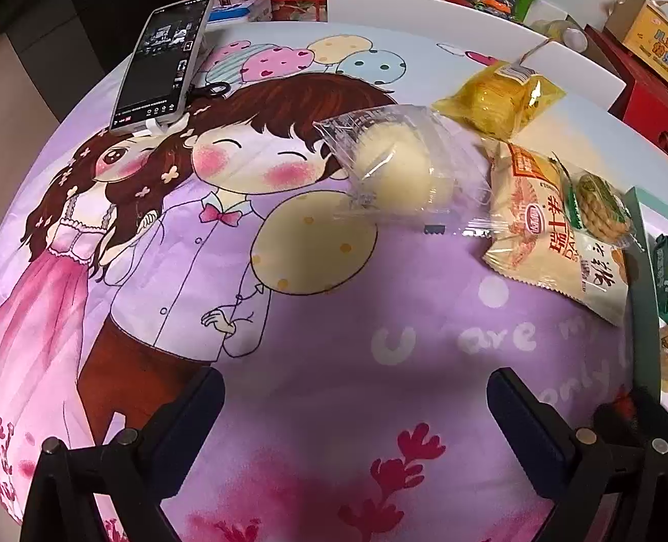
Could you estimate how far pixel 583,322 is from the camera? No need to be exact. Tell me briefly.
Approximately 144 mm.
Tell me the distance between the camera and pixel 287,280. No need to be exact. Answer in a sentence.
I'd estimate 155 mm.
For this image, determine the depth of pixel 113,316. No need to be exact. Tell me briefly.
About 152 mm.
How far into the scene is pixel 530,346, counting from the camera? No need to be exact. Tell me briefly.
Maybe 141 mm.
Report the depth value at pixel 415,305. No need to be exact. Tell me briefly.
151 mm or so.
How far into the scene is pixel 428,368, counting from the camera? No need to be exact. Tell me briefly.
140 mm.
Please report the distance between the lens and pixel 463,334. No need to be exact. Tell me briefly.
Close to 145 mm.
